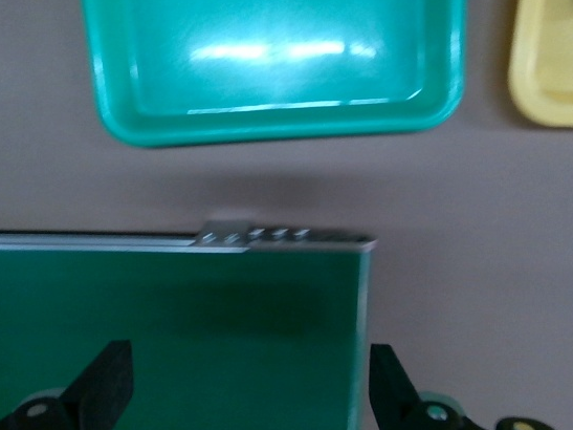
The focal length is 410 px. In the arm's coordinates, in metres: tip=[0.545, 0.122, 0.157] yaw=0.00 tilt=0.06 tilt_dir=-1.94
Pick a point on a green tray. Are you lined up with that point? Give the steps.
Green tray: at (217, 47)
Where the gripper would land: (265, 275)
Gap right in the picture ≈ -0.037 m
Gap up in the picture ≈ 0.150 m
Picture right, in the arm's axes = (cos(yaw), sin(yaw)) = (cos(0.00), sin(0.00)) = (1.000, 0.000)
Picture up, in the arm's axes = (-sin(yaw), cos(yaw)) = (0.000, 1.000)
Move = gap right × picture right + gap up × picture up = -0.037 × (1.000, 0.000) + 0.150 × (0.000, 1.000) = (-0.037, 0.150) m
Goal = tip + move = (0.545, 0.122) + (-0.037, 0.150) = (0.508, 0.272) m
Distance to move = √((-0.037)² + 0.150²) = 0.154 m
Lined up (within 0.02 m)? 0.154 ≥ 0.02, so no
